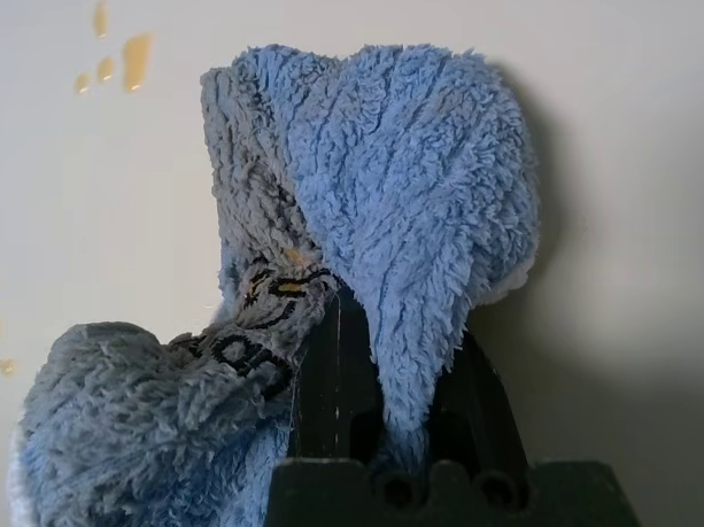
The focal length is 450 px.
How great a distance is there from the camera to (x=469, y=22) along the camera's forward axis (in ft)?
0.401

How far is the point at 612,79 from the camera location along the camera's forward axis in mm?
103

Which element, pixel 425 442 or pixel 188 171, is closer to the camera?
pixel 425 442

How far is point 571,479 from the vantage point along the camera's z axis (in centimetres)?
6.1

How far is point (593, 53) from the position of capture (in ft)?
0.347

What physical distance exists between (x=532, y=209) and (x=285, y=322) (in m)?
0.057

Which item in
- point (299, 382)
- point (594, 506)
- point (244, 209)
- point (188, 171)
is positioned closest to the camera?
point (594, 506)

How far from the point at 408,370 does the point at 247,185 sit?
67mm

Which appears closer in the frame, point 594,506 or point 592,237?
point 594,506

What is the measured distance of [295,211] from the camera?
0.114 meters

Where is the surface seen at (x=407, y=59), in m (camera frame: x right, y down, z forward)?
(0.013, -0.047, 0.103)

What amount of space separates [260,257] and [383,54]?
0.190ft

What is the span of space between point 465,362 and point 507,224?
0.028 meters

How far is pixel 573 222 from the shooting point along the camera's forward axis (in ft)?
0.349

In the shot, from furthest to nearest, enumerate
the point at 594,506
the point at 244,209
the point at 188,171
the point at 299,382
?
1. the point at 188,171
2. the point at 244,209
3. the point at 299,382
4. the point at 594,506

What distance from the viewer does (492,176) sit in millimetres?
88

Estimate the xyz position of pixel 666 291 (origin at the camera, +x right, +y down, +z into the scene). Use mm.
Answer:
(67, 6, 96)

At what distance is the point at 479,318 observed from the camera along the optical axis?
4.67 inches

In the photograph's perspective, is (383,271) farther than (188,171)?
No

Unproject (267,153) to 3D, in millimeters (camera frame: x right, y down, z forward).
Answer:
(-22, -28, 117)

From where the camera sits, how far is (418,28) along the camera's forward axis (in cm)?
13.0

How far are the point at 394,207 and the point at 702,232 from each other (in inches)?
2.54
